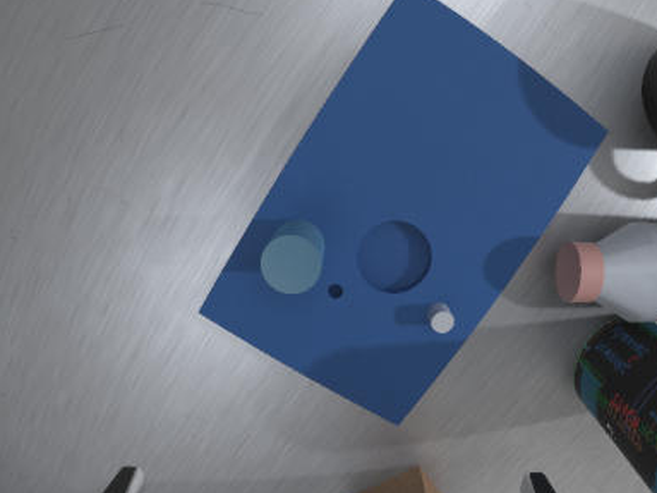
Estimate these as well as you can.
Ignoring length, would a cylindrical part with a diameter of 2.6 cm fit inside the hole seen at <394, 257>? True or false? True
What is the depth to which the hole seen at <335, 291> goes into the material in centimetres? 0.8 cm
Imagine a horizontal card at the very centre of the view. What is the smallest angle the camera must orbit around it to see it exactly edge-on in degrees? 76°
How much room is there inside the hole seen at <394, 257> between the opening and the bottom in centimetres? 0.7 cm
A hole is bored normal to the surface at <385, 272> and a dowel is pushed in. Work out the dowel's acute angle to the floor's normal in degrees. 0°
